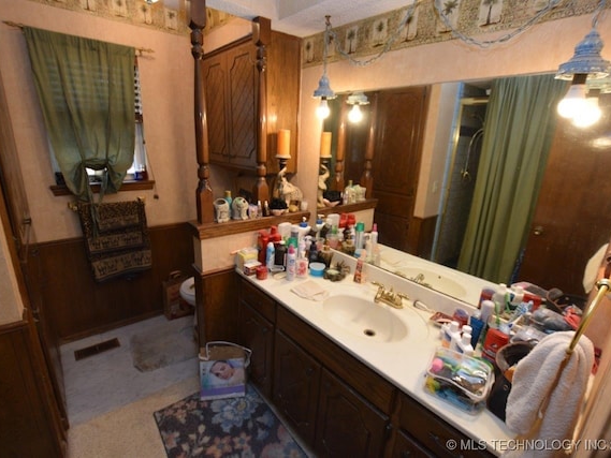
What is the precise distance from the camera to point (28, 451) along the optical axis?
4.37 ft

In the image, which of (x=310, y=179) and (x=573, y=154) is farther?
(x=310, y=179)

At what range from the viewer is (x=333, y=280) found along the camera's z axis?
1.71 m

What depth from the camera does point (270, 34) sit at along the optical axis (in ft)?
5.53

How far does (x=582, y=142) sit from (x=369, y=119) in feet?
3.05

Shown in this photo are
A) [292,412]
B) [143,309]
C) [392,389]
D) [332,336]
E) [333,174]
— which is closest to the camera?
[392,389]

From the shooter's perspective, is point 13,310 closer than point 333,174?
Yes

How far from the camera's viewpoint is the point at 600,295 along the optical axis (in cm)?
72

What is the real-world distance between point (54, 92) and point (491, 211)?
8.76 ft

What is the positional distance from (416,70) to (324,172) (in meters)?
0.77

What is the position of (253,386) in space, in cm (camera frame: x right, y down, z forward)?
(-35, 105, 196)

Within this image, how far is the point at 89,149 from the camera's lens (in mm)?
2064

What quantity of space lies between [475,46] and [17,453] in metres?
2.70

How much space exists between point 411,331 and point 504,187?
72 cm

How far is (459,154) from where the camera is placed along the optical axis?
1.36 m

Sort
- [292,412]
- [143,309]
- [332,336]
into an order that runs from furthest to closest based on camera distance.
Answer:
1. [143,309]
2. [292,412]
3. [332,336]

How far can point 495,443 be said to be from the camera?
0.84m

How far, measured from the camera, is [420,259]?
5.12 feet

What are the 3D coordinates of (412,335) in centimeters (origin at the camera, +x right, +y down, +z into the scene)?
(45, 45, 127)

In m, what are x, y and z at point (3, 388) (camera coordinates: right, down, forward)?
(-1.29, 0.68, 1.22)

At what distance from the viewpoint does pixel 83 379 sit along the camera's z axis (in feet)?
6.47

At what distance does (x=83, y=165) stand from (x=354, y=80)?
194cm
